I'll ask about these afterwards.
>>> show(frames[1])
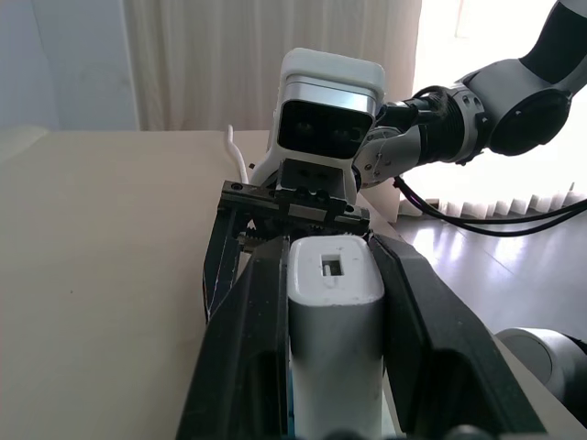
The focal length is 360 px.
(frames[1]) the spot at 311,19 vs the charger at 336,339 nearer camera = charger at 336,339
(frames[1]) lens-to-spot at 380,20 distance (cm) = 120
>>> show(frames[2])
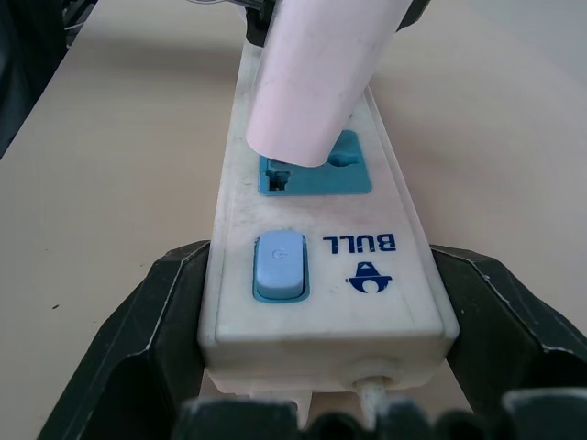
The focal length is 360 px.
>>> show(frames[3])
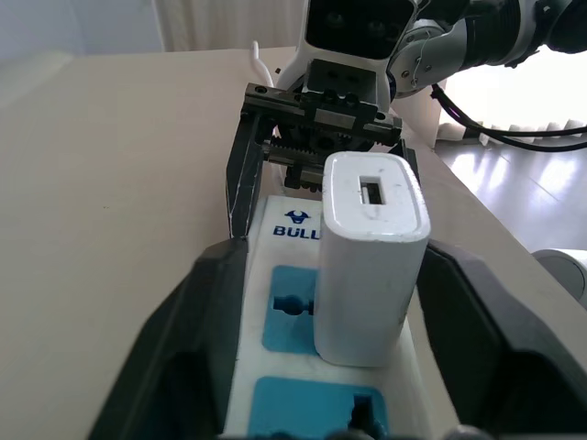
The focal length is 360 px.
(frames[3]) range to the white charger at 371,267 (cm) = 8
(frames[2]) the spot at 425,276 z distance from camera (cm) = 8
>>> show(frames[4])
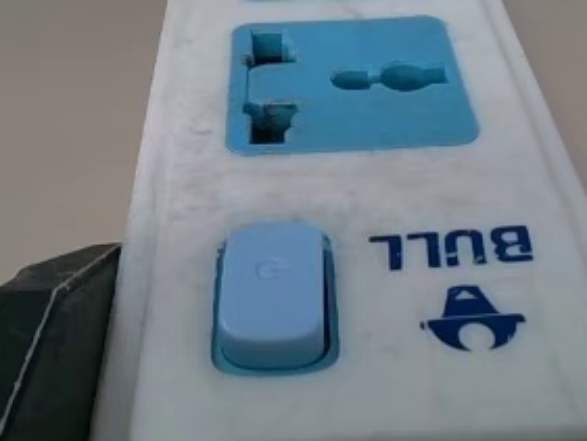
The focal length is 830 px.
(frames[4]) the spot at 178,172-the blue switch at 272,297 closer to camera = blue switch at 272,297
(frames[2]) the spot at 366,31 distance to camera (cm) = 7
